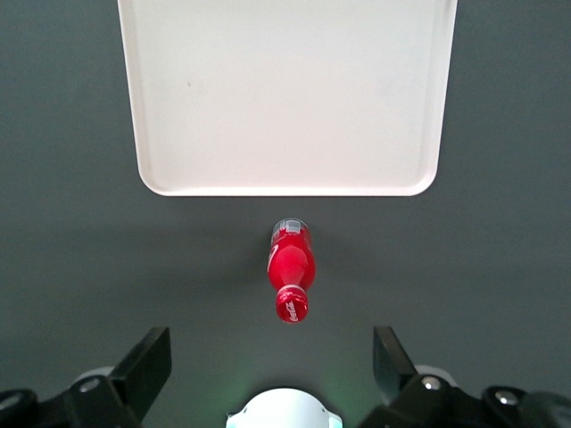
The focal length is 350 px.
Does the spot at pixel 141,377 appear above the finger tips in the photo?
No
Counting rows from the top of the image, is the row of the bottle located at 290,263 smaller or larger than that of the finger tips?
Smaller
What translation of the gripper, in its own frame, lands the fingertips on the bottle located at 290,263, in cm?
0.9 cm right, 2.0 cm down, 18.9 cm forward
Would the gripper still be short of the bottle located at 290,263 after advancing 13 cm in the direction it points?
Yes
